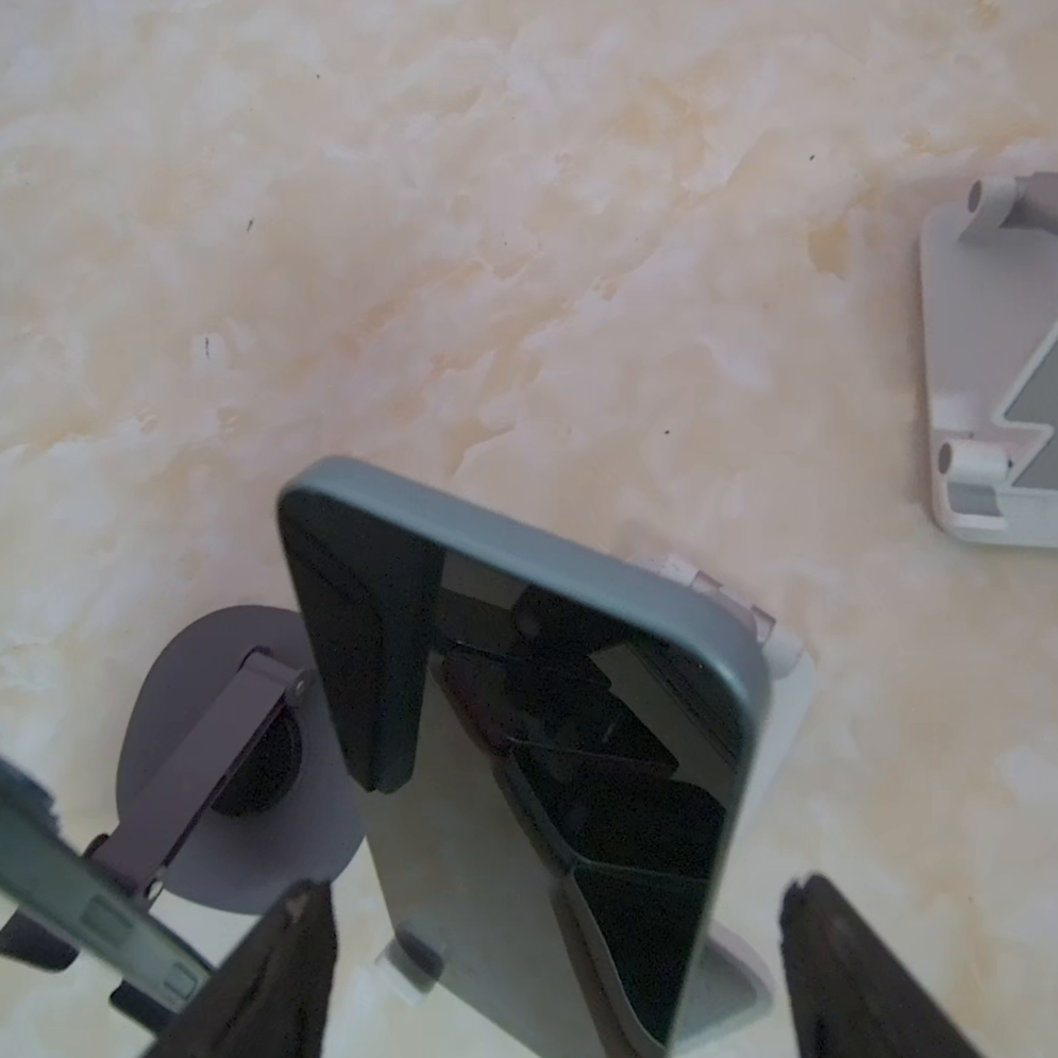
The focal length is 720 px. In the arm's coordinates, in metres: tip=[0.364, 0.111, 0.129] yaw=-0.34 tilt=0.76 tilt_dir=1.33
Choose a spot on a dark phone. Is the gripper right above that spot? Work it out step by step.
Dark phone: pixel (532, 757)
Spot straight below the gripper: (556, 888)
Offset right in the image ≈ -0.001 m
Offset up in the image ≈ 0.019 m
Image right, in the arm's axes = (cos(yaw), sin(yaw)) = (cos(-0.34), sin(-0.34)) = (0.943, -0.333)
Image up, in the arm's axes = (-sin(yaw), cos(yaw)) = (0.333, 0.943)
Move = offset right × image right + offset up × image up = -0.001 × (0.943, -0.333) + 0.019 × (0.333, 0.943) = (0.005, 0.018) m
New position = tip + move = (0.364, 0.111) + (0.005, 0.018) = (0.369, 0.129) m
Distance to move = √(0.005² + 0.018²) = 0.019 m
Lined up (within 0.02 m)? 0.019 < 0.02, so yes
